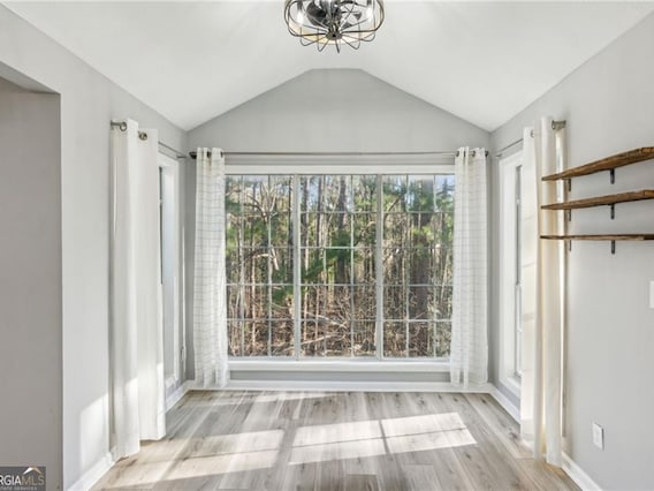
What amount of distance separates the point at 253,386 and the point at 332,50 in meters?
3.10

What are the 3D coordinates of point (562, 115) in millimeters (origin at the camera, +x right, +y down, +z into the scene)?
(1476, -811, 2646)

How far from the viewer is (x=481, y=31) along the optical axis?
255cm

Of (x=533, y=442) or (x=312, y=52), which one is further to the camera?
(x=312, y=52)

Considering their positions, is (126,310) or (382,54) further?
(382,54)

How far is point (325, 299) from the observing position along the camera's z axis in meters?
4.15

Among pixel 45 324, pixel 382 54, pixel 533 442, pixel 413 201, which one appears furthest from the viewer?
pixel 413 201

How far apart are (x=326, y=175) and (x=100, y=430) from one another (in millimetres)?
2683

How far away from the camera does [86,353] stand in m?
2.51

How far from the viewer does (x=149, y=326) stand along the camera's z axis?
299 cm

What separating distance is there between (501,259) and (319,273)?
65.8 inches

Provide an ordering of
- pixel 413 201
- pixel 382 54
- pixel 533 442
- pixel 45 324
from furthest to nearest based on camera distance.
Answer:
pixel 413 201
pixel 382 54
pixel 533 442
pixel 45 324

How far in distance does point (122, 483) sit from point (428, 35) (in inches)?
133

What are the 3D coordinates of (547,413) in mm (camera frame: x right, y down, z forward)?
(1352, 1027, 2592)

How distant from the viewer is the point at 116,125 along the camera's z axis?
9.15 ft

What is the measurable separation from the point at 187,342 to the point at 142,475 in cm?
157

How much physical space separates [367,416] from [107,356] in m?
1.97

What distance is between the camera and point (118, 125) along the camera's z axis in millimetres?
2787

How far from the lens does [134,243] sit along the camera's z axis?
285 centimetres

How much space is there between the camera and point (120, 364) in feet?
9.05

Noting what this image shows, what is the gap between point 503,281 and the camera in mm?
3753

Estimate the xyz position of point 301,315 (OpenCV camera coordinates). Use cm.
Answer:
(-25, 67, 417)
